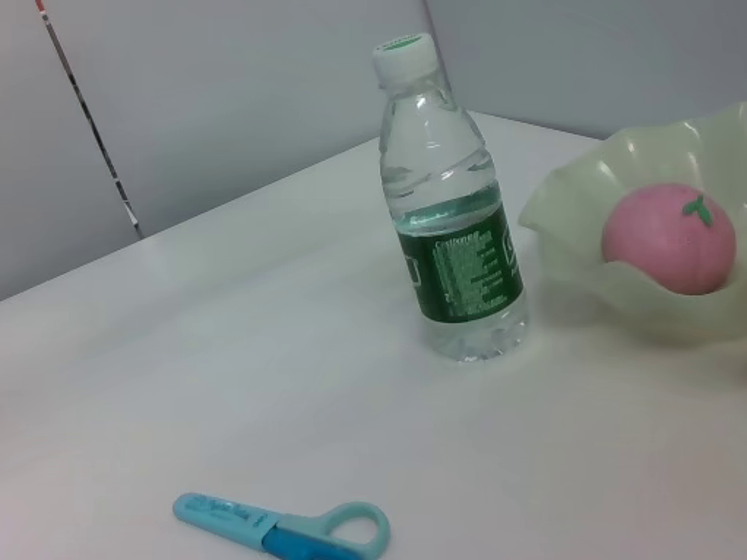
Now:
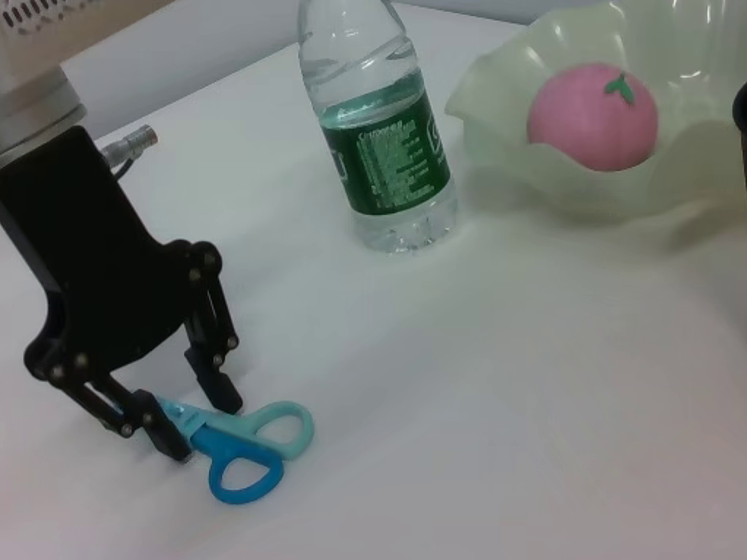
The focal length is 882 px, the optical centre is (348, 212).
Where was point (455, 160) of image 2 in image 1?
[527, 269]
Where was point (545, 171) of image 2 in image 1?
[623, 289]
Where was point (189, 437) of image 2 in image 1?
[260, 539]
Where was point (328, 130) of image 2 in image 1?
[404, 236]
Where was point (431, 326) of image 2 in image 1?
[503, 441]
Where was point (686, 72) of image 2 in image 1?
out of view
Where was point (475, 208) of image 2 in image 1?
[547, 320]
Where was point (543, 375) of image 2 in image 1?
[621, 500]
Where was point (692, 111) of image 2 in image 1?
out of view
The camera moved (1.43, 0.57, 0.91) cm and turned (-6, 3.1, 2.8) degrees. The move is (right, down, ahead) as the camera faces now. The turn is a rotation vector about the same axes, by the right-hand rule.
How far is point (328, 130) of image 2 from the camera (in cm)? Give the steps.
Match in image 1: (404, 236)
Lens distortion: small
Corrected for the turn = (404, 236) rotated by (6, -3.1, -2.8) degrees = (355, 142)
Parallax in x = 355 - 328 = 27 px
Pixels from centre = 355 - 348 = 7 px
Depth = (focal length × move right - pixels from centre × move ahead) / parallax = (882 × 1.43 - 7 × 0.91) / 27 = (1261.26 - 6.37) / 27 = 1254.89 / 27 = 46.5 cm
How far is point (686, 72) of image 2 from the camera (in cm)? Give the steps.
Match in image 1: out of view, so can't triangulate
Estimated depth ≈ 53.7 cm
